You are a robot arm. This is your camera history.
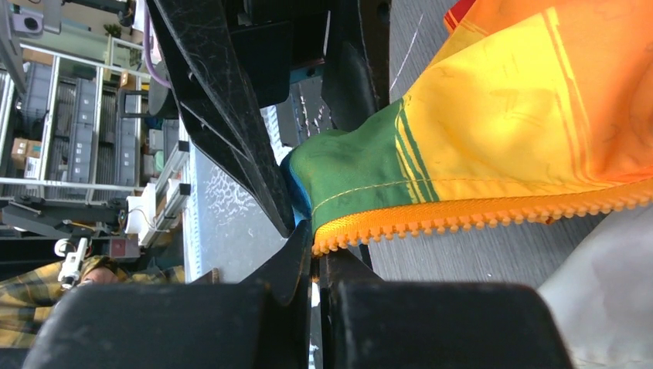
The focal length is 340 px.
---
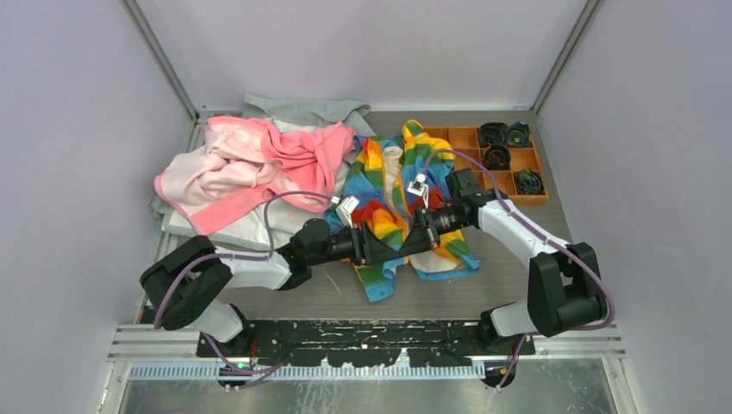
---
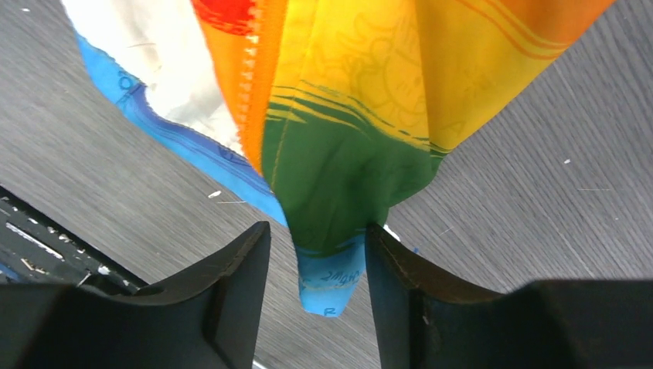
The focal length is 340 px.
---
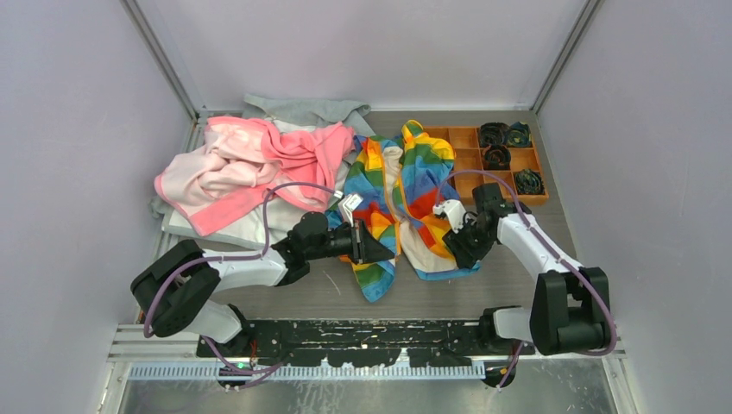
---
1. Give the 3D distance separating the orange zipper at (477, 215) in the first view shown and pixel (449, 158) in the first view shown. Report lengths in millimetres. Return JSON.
{"value_mm": 22}
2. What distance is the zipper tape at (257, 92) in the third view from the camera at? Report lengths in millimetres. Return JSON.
{"value_mm": 95}
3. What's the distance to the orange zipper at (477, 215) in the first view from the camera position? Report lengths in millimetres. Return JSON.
{"value_mm": 100}
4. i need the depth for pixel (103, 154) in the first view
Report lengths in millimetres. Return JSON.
{"value_mm": 3491}
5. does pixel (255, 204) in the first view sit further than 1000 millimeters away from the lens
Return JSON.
{"value": false}
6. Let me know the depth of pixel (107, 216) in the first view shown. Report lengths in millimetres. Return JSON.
{"value_mm": 949}
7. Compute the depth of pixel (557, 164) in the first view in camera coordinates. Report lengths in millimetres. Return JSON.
{"value_mm": 109}
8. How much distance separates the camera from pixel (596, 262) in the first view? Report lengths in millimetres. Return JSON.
{"value_mm": 160}
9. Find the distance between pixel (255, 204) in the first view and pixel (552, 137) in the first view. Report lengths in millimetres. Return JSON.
{"value_mm": 439}
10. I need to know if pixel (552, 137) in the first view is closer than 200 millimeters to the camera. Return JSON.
{"value": true}
